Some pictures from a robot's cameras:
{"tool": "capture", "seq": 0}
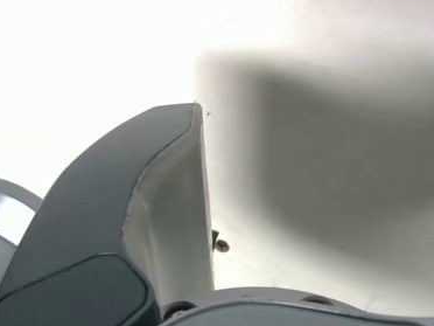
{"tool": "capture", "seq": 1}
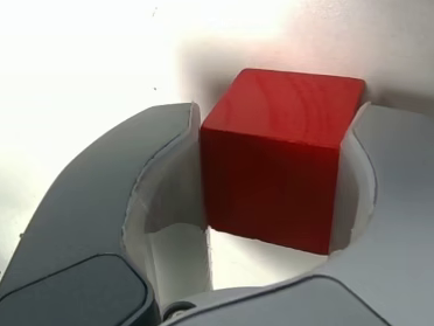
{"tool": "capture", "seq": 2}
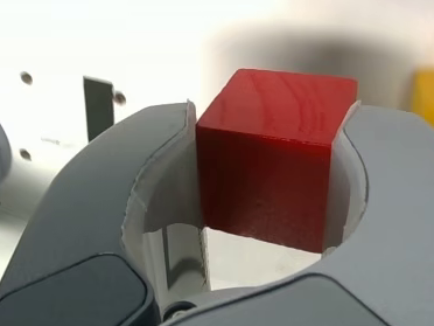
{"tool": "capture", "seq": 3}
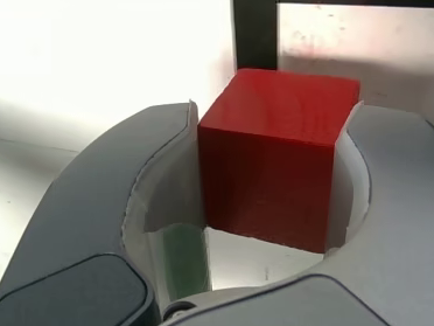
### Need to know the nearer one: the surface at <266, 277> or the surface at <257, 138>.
the surface at <257, 138>

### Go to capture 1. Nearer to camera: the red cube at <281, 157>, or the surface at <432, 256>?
the surface at <432, 256>

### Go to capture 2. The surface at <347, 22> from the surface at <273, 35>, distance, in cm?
around 3.6 cm

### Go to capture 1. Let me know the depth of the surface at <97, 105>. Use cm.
around 19.3 cm

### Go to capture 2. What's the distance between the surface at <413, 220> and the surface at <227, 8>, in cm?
around 18.1 cm

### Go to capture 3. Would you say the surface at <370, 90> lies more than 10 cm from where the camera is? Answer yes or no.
yes

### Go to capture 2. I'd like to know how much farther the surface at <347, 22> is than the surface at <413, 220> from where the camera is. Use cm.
around 14.8 cm

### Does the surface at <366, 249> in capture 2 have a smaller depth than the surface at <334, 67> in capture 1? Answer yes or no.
yes

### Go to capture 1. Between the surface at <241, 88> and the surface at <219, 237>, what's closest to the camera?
the surface at <241, 88>

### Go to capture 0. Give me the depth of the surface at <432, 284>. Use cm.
around 23.8 cm

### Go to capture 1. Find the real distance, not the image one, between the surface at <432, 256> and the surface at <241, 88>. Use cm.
around 8.2 cm

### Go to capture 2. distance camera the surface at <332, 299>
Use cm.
around 6.2 cm

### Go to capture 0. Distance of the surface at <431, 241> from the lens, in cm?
around 22.4 cm

